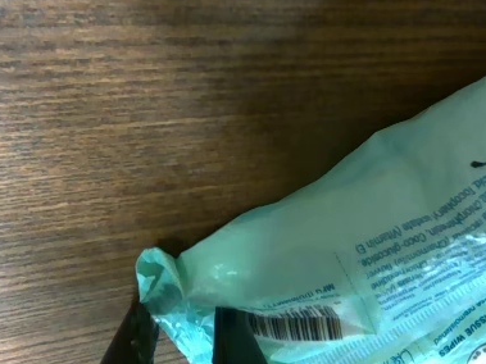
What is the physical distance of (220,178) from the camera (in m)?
0.086

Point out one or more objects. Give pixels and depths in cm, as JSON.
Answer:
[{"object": "mint wipes pack", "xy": [423, 229], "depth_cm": 8.4}, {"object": "barcode", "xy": [295, 326], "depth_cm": 8.4}]

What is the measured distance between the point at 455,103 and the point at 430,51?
0.039 ft

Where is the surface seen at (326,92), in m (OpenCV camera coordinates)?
(0.016, -0.018, 0.086)

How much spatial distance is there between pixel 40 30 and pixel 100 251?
45 mm

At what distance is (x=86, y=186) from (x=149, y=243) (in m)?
0.019

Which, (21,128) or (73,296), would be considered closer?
(21,128)

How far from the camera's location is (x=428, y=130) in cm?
8.9

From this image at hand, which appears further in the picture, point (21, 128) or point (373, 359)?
point (373, 359)

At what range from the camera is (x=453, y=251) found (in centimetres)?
8.6

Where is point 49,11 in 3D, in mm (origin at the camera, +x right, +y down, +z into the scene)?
(-29, -26, 59)

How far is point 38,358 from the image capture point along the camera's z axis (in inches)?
3.60

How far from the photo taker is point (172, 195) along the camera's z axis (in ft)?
0.275

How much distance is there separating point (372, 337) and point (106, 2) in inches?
3.24

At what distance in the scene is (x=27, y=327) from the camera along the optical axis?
0.282 ft

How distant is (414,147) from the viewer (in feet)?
0.289

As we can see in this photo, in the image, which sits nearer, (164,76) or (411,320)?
(164,76)

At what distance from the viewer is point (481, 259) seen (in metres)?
0.089
